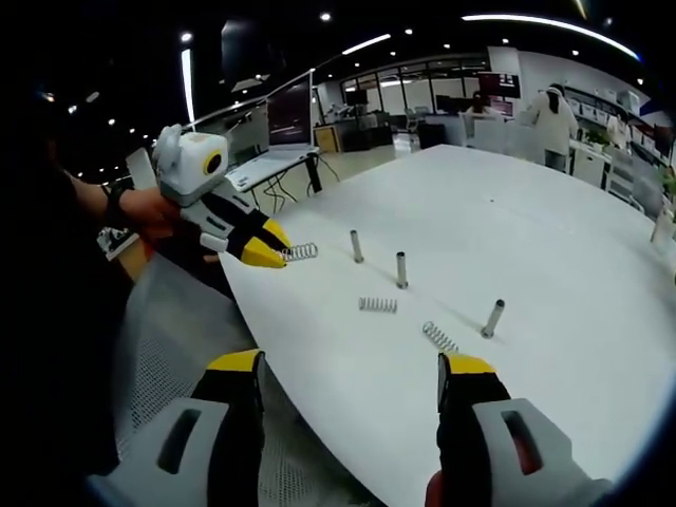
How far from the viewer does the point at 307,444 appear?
0.175m

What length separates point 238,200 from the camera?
0.236m

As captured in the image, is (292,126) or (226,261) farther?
(292,126)

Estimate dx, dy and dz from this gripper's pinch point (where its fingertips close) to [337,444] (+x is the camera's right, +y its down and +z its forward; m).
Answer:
(-0.013, 0.122, 0.039)

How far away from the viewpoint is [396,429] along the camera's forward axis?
0.548ft

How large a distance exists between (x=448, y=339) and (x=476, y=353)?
4.0 cm

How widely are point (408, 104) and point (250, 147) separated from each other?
4.289 meters

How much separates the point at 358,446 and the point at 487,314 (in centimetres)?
22.1

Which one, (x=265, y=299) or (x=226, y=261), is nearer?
(x=265, y=299)

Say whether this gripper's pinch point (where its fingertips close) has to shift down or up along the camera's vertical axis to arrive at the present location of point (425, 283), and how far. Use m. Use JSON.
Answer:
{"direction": "up", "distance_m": 0.024}

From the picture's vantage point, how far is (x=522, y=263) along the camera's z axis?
0.291 m

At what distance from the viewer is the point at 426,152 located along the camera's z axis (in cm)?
93.6

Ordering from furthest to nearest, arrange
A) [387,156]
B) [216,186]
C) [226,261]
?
[387,156] > [226,261] > [216,186]

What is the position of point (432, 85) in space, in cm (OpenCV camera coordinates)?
(219.8, -444.2, 414.8)

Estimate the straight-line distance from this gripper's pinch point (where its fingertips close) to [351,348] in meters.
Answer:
0.139

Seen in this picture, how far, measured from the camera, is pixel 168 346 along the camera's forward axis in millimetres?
181

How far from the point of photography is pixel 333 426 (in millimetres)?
181

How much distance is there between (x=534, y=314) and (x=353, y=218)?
423 mm

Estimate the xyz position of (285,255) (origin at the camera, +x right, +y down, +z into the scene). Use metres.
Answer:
(-0.068, -0.003, 0.241)

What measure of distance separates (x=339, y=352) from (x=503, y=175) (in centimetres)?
75.2

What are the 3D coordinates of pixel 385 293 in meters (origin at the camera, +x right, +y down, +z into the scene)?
(0.055, 0.051, 0.317)

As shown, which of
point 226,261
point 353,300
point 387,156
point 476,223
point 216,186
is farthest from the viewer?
point 387,156

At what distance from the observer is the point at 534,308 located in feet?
0.729

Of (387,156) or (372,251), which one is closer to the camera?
(372,251)

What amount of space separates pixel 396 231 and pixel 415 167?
457mm

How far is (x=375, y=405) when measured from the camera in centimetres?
19.4

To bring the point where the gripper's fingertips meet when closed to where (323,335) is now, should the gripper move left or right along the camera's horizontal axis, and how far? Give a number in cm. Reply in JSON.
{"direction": "left", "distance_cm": 3.4}
